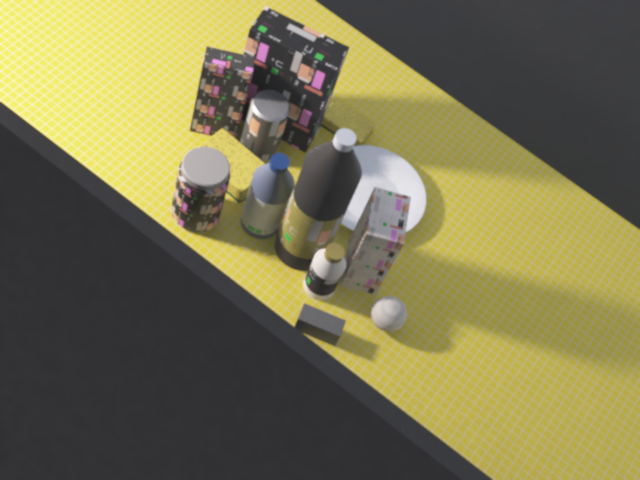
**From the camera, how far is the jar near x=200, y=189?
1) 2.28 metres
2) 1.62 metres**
2) 1.62 metres

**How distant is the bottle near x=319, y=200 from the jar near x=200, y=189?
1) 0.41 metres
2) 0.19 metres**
2) 0.19 metres

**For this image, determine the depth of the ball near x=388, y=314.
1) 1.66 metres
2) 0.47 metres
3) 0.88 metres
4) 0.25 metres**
1) 1.66 metres

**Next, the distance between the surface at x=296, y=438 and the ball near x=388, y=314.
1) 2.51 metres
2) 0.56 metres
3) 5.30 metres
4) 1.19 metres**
2) 0.56 metres

